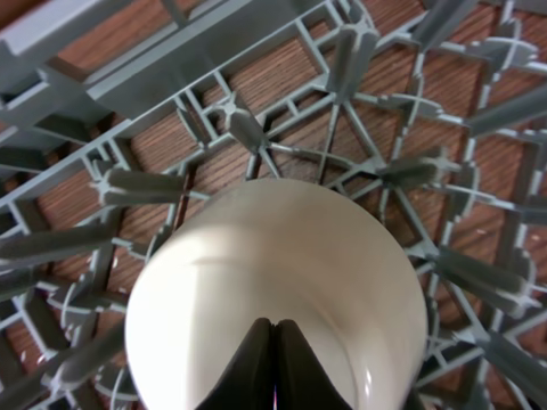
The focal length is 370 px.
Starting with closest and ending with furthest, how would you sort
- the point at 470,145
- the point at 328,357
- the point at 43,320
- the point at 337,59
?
the point at 328,357 < the point at 337,59 < the point at 470,145 < the point at 43,320

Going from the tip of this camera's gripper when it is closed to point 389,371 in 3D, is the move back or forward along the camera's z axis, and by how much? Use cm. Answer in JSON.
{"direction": "forward", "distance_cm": 2.1}

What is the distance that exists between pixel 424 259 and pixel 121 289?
17.9 cm

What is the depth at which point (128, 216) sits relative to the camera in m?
0.226

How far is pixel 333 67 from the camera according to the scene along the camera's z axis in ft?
0.519

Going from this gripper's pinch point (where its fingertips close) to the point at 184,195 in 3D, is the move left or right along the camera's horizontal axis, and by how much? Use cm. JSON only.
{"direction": "left", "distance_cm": 5.0}

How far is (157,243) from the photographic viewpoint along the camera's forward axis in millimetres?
205

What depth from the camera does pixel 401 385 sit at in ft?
0.397

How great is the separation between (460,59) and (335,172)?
0.321ft

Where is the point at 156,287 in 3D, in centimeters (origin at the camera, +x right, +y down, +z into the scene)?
(-3.9, 2.7, 12.3)

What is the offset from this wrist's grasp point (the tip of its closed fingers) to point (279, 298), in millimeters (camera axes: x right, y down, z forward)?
(2, -7, 13)

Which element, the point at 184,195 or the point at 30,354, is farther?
the point at 30,354

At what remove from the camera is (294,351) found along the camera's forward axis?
0.074 metres

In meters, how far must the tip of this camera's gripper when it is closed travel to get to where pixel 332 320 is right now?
0.022

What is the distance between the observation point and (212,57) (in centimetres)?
19.1

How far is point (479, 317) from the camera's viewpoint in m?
0.202

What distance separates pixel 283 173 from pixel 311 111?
38 millimetres

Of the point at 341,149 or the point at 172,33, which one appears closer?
the point at 172,33

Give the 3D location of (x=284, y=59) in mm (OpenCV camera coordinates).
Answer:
(6, -86, 218)

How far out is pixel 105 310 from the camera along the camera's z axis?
22.8cm

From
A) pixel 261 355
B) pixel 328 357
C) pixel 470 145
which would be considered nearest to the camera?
pixel 261 355

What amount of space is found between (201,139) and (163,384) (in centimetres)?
12.5

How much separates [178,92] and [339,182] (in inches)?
4.01

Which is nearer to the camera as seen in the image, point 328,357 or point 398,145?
point 328,357

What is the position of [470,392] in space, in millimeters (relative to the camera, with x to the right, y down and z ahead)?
(106, 101, 197)

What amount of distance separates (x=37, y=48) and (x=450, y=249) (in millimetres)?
192

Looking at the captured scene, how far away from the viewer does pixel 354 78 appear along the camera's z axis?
0.157 m
